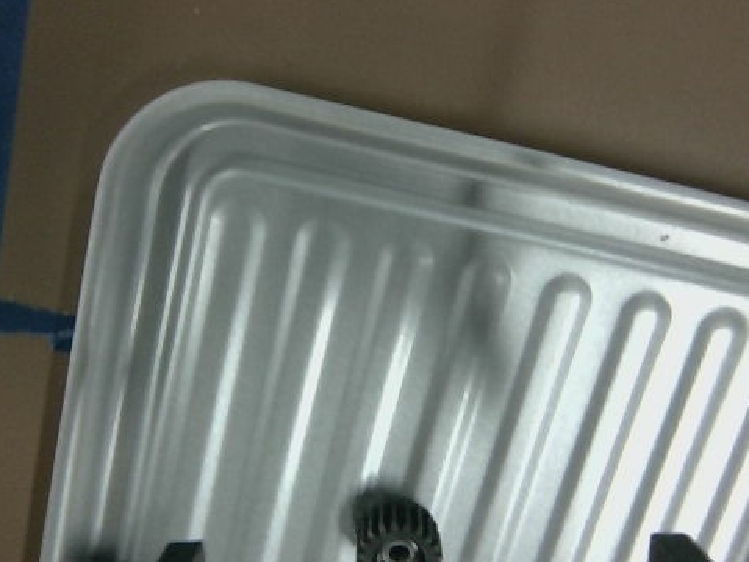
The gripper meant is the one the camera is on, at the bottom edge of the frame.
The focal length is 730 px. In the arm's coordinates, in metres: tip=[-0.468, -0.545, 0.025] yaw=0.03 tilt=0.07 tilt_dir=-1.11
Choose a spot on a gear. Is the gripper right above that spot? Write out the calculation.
Gear: at (399, 548)
Going straight down, the gripper lands at: (413, 507)
Gap right in the picture ~ -0.004 m
Gap up in the picture ~ -0.011 m
Picture right, in the arm's axes = (cos(yaw), sin(yaw)) = (cos(0.03), sin(0.03)) = (1.000, 0.030)
Picture up, in the arm's axes = (-sin(yaw), cos(yaw)) = (-0.030, 1.000)
Move = gap right * picture right + gap up * picture up = -0.004 * (1.000, 0.030) + (-0.011) * (-0.030, 1.000) = (-0.004, -0.011) m
New position = tip + move = (-0.468, -0.545) + (-0.004, -0.011) = (-0.472, -0.556) m
Length of the move = sqrt((-0.004)**2 + (-0.011)**2) = 0.012 m
Lined up (within 0.02 m)? 0.012 < 0.02, so yes
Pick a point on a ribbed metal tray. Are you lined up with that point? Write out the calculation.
Ribbed metal tray: at (340, 299)
Going straight down, the gripper lands at: (413, 507)
Gap right in the picture ~ -0.017 m
Gap up in the picture ~ 0.053 m
Picture right, in the arm's axes = (cos(yaw), sin(yaw)) = (cos(0.03), sin(0.03)) = (1.000, 0.030)
Picture up, in the arm's axes = (-sin(yaw), cos(yaw)) = (-0.030, 1.000)
Move = gap right * picture right + gap up * picture up = -0.017 * (1.000, 0.030) + 0.053 * (-0.030, 1.000) = (-0.019, 0.052) m
New position = tip + move = (-0.468, -0.545) + (-0.019, 0.052) = (-0.487, -0.493) m
Length of the move = sqrt((-0.019)**2 + 0.052**2) = 0.055 m
Lined up (within 0.02 m)? 0.055 >= 0.02, so no
